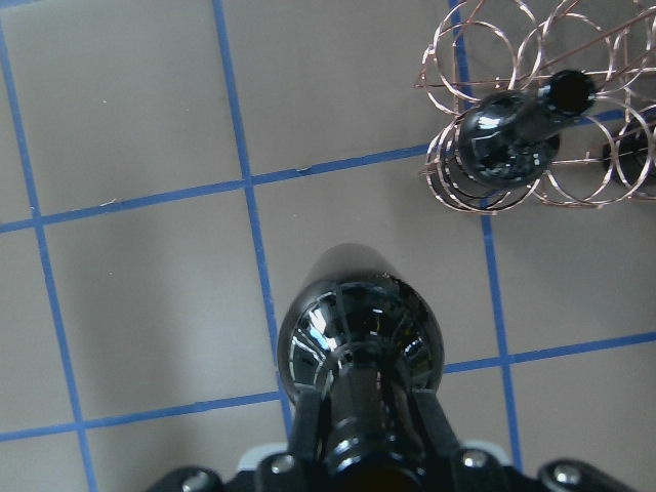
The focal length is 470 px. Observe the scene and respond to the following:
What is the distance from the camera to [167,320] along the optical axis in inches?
20.75

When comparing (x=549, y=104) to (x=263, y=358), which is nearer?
(x=549, y=104)

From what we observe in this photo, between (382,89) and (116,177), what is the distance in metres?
0.303

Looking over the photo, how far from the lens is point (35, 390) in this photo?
1.777ft

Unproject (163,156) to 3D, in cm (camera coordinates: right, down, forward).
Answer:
(-18.5, -9.4, 51.2)

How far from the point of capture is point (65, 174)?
0.519 m

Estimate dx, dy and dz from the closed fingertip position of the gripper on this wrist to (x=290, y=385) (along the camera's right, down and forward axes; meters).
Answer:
(-0.029, 0.000, 0.041)

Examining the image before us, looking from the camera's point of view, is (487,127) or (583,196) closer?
(487,127)

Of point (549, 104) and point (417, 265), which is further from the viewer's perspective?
point (417, 265)

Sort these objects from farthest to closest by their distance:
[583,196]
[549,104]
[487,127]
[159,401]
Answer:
1. [159,401]
2. [583,196]
3. [487,127]
4. [549,104]

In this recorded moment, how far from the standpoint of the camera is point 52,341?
536mm

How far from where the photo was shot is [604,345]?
507mm

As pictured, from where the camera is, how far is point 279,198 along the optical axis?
20.09 inches

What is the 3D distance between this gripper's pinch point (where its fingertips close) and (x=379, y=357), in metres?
0.022

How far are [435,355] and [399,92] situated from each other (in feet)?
1.195

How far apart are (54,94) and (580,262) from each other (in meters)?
0.593

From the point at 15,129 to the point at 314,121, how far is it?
1.079 feet

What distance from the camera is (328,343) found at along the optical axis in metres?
0.185

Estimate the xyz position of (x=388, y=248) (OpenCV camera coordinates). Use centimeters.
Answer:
(5.9, 0.6, 51.0)

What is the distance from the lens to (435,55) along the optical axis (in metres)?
0.483

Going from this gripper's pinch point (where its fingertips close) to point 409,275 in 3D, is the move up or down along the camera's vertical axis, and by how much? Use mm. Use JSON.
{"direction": "up", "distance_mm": 25}

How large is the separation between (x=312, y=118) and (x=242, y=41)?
109mm

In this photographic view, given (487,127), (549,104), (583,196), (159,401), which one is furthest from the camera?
(159,401)

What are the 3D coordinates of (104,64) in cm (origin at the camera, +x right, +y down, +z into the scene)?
(-24.7, -19.2, 50.7)

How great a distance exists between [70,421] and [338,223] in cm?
38.4

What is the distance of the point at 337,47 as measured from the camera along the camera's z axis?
19.47 inches

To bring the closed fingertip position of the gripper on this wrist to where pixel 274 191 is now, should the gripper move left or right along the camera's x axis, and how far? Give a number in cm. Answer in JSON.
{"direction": "left", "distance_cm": 7.5}
